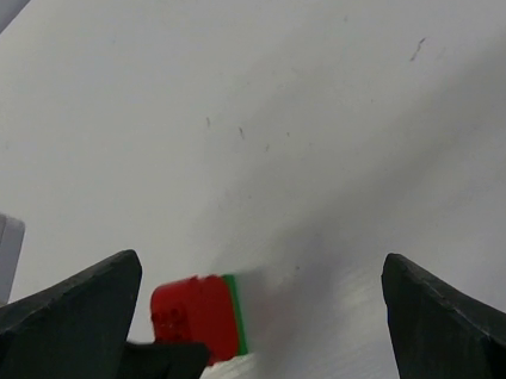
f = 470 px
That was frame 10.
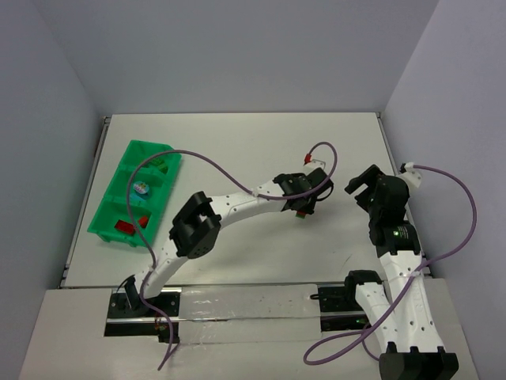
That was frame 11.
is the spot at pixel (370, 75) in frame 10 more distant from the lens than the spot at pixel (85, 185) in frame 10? no
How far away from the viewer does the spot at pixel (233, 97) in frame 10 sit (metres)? 0.405 m
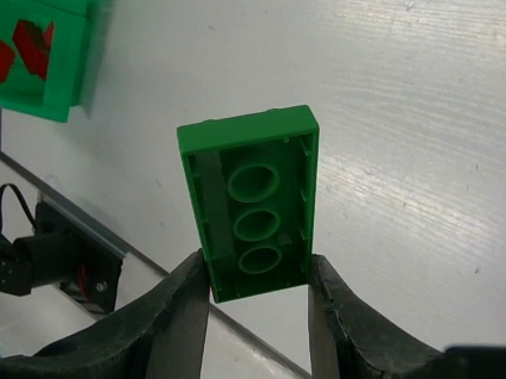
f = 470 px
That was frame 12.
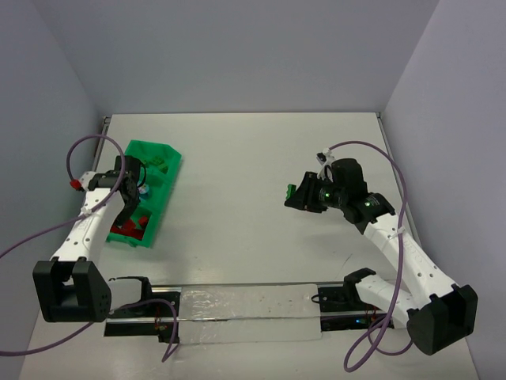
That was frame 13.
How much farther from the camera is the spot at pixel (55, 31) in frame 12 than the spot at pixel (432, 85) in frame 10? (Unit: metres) 0.169 m
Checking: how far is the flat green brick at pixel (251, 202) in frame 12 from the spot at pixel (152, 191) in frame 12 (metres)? 0.381 m
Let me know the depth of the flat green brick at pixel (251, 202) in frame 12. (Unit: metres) 0.118 m
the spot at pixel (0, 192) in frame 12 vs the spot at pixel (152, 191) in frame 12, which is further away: the spot at pixel (0, 192) in frame 12
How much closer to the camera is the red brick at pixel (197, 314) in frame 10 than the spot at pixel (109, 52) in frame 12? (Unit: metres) 0.197 m
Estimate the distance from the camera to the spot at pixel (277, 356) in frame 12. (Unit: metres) 0.390 m
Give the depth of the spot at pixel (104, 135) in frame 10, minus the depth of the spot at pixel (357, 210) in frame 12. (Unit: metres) 0.147 m
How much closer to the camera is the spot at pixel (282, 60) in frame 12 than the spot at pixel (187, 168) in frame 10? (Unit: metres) 0.058 m
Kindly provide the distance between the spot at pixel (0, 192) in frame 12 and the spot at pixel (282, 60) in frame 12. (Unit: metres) 0.556 m
